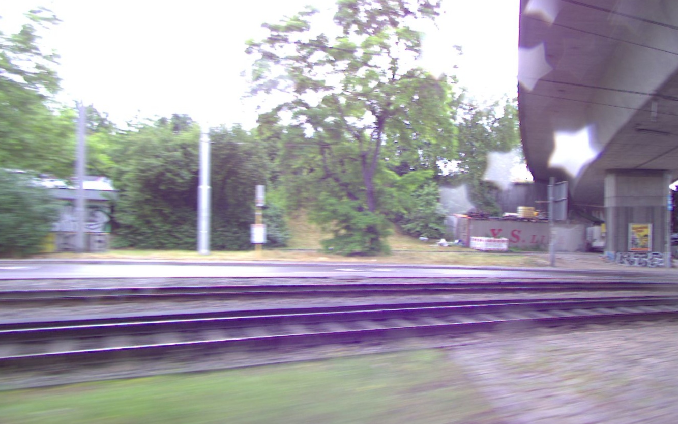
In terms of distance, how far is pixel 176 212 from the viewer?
3589 cm

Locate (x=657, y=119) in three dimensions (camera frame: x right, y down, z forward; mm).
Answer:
(13783, -3821, 21190)

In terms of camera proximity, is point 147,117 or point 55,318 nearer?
point 55,318

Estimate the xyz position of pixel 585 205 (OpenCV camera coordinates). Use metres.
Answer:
(32.57, -0.80, 64.86)

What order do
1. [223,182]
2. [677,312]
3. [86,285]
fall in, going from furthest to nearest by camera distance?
[223,182] → [86,285] → [677,312]

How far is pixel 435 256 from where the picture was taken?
87.5 feet

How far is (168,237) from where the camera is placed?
34526 mm

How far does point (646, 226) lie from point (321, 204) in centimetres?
2250

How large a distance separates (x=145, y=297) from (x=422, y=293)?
234 inches

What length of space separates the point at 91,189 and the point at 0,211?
1724 centimetres

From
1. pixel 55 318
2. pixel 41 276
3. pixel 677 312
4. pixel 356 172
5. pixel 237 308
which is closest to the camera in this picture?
pixel 55 318

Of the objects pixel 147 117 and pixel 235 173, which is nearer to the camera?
pixel 235 173

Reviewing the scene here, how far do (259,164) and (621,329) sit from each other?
2996 centimetres

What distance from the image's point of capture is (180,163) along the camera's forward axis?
3512cm

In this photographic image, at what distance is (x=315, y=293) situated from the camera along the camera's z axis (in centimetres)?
1127

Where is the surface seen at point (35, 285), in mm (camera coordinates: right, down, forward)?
(-6833, 1598, 11611)

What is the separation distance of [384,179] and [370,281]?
18.5 m

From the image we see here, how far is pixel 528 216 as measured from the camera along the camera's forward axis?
149ft

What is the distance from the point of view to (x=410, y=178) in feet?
106

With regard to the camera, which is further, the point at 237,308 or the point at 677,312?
the point at 677,312

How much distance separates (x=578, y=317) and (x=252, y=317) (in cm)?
578

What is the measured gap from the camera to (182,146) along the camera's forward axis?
3639cm

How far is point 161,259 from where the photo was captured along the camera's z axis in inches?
776
